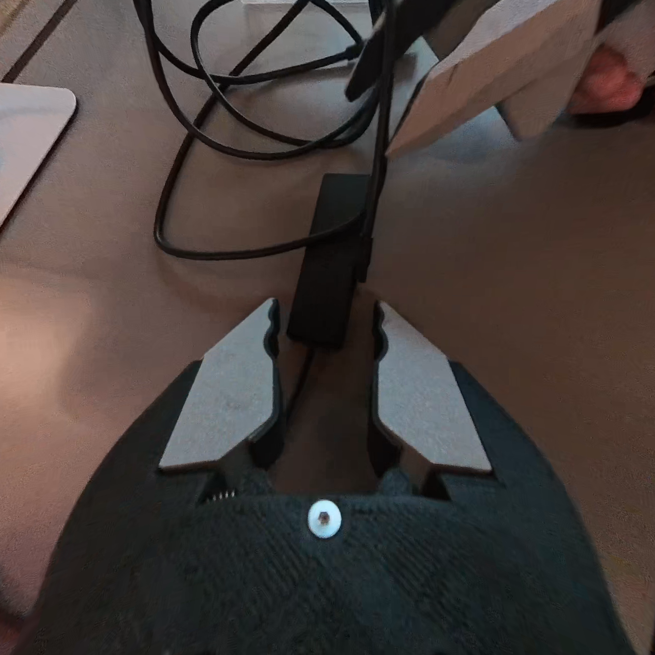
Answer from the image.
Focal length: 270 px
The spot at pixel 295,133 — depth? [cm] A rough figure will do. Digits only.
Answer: 20
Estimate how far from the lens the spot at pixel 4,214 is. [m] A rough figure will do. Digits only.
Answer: 0.23
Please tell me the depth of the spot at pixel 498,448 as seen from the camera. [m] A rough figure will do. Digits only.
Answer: 0.07
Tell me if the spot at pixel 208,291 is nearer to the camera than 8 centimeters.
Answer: No.
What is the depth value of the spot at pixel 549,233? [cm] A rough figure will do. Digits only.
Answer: 15
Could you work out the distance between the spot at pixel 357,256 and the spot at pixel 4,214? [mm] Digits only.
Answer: 297
